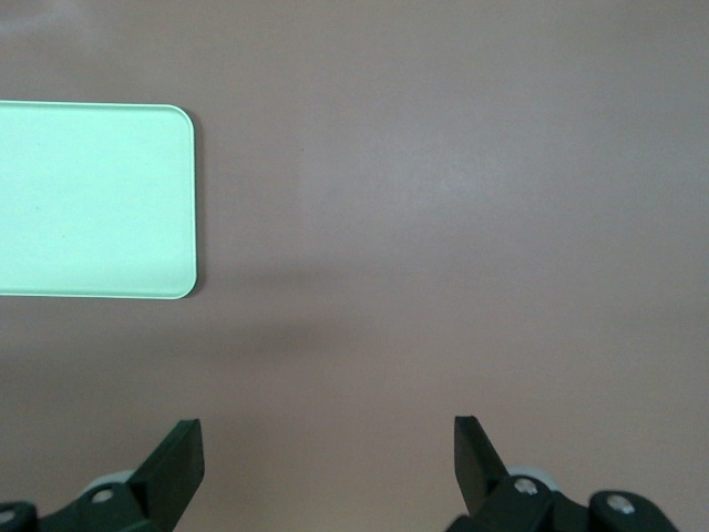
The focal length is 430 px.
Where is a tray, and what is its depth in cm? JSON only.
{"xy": [96, 176], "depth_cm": 58.8}
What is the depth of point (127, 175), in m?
0.589
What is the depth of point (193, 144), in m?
0.583
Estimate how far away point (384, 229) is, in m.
0.600
